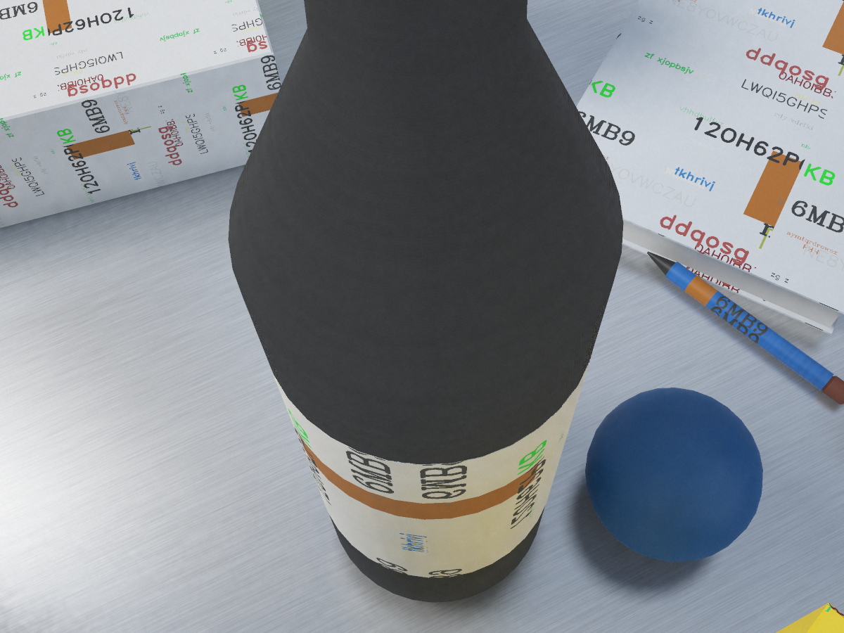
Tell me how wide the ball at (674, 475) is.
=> 2.1 inches.
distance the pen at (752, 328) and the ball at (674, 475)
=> 3.9 inches.
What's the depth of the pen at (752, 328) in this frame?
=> 14.9 inches.
